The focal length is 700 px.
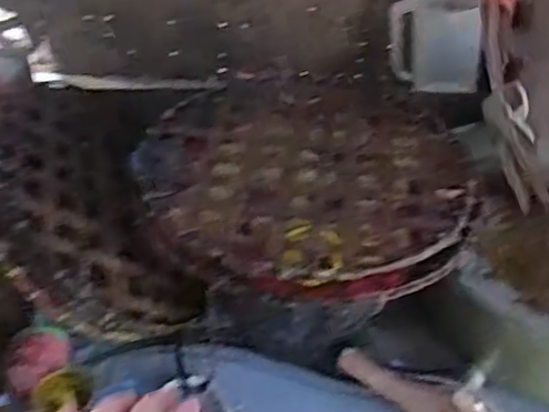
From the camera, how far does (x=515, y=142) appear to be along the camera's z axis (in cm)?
34.4

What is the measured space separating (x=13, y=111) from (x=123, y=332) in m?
0.288

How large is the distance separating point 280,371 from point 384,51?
22.11 inches

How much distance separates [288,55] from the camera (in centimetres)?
115.9

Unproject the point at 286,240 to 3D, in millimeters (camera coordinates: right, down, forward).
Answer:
(12, 34, 687)

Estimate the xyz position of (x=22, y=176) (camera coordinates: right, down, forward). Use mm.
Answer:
(-277, -33, 782)

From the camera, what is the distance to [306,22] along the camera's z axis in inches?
44.44

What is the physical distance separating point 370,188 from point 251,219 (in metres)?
0.135

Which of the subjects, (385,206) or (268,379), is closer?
(385,206)

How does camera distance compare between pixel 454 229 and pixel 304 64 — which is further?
pixel 304 64

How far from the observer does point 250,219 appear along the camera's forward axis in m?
0.741

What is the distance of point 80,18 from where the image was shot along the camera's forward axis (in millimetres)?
1147

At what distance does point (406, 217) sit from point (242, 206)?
0.175m

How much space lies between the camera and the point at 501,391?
0.818 metres

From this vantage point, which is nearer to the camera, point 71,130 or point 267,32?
point 71,130

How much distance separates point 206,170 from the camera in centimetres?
77.6

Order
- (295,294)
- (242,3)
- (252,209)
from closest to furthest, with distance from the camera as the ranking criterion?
(295,294) < (252,209) < (242,3)

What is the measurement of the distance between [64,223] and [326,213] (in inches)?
11.48

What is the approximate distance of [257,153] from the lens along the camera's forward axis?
81.4 centimetres

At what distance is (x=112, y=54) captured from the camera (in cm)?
118.7

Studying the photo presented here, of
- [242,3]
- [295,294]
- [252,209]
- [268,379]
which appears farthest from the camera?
[242,3]

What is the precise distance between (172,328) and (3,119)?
12.10 inches

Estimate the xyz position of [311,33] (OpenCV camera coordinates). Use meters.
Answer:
(0.061, -0.285, 1.140)
